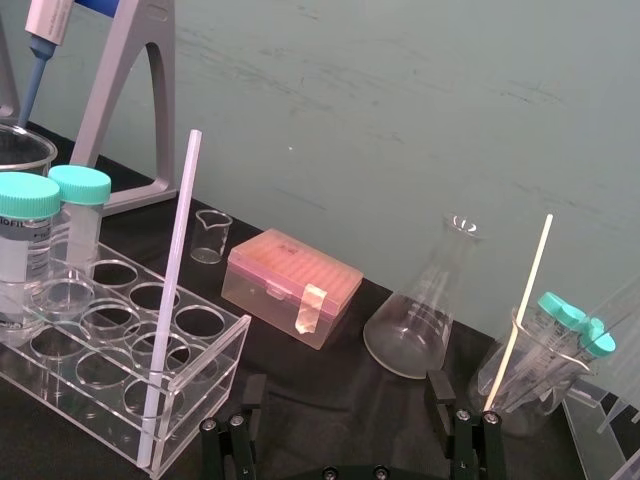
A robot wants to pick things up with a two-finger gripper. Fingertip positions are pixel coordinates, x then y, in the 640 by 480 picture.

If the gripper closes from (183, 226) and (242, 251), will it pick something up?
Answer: Yes

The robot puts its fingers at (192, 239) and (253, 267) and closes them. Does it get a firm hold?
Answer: No

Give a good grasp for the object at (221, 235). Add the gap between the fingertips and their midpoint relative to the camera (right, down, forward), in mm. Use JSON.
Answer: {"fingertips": [[181, 235], [235, 247]], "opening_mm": 59, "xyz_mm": [-128, -5, 437]}

